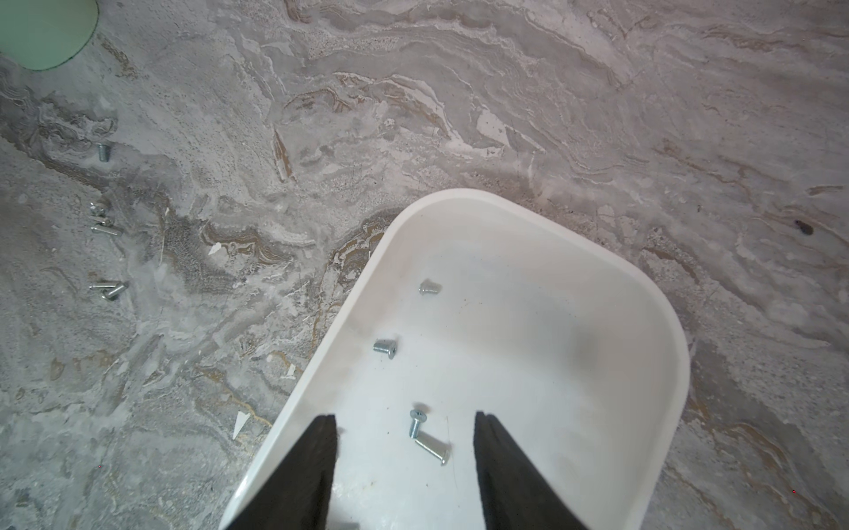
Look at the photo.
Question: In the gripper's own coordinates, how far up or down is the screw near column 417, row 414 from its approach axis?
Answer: 9.4 cm down

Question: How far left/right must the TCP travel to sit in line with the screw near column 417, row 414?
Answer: 0.6 cm right

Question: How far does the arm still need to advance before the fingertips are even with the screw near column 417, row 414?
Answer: approximately 7.8 cm

